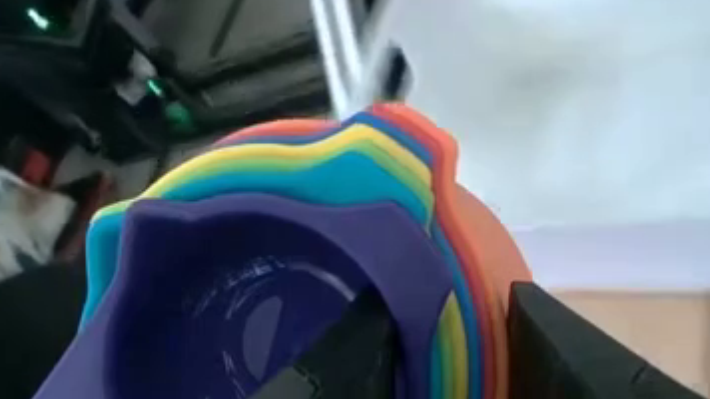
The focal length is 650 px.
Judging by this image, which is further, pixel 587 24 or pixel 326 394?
pixel 587 24

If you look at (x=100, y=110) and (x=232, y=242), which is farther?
(x=100, y=110)

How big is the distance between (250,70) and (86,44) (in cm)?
10.7

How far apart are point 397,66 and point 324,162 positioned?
0.201 m

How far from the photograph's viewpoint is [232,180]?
104 mm

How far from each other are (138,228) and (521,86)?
0.245 metres

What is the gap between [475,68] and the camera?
0.307 m

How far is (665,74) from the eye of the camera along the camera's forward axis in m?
0.275

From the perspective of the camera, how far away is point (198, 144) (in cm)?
47.6

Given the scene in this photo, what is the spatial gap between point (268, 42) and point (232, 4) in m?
2.230

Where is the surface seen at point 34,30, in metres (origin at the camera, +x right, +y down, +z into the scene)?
(-0.209, -0.110, 0.430)

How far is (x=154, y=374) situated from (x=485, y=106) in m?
0.237

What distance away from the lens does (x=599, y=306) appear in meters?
0.237

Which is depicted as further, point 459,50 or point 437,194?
point 459,50

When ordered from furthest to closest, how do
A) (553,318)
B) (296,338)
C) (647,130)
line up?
(647,130)
(296,338)
(553,318)

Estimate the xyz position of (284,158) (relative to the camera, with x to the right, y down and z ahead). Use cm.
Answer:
(-1.1, -0.6, 10.2)

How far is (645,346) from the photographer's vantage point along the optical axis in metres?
0.219

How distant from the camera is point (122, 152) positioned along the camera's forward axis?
49.1cm

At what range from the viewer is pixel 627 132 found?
27.0 centimetres

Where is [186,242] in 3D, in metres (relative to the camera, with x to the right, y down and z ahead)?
(-0.027, 0.007, 0.107)

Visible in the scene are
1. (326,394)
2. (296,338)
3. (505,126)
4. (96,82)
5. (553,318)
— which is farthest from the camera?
(96,82)

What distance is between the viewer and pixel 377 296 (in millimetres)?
98

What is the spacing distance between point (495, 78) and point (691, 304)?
0.140 meters
